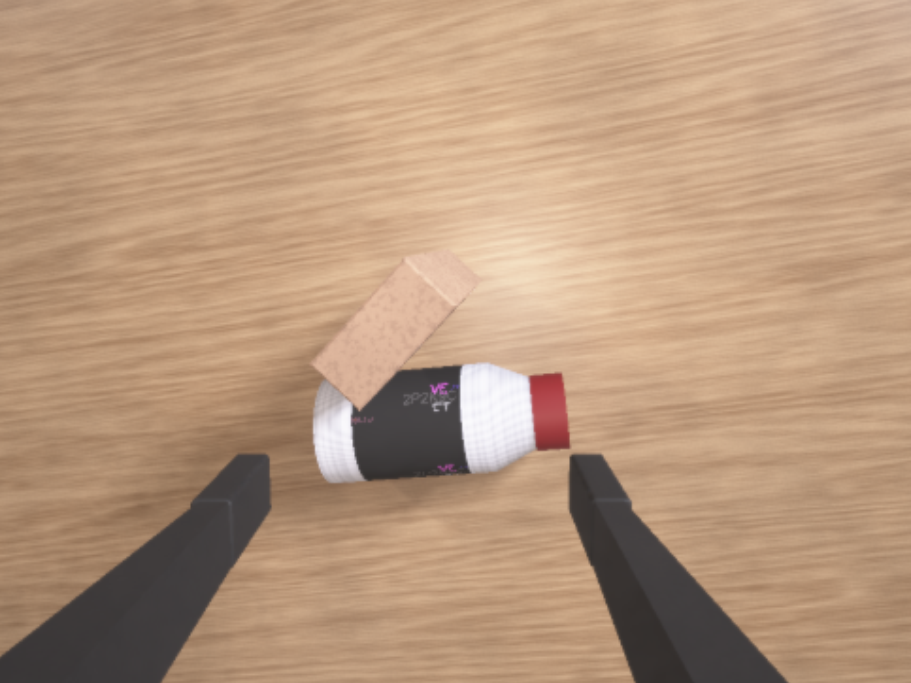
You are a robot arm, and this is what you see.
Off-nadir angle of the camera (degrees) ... 12 deg
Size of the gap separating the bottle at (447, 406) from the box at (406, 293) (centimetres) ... 0.5 centimeters
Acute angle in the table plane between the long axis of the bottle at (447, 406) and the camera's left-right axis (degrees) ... 7 deg
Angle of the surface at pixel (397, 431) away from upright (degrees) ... 81 deg
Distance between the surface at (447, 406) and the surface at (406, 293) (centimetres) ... 7.4 centimeters
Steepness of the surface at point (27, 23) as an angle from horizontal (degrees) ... 0 deg
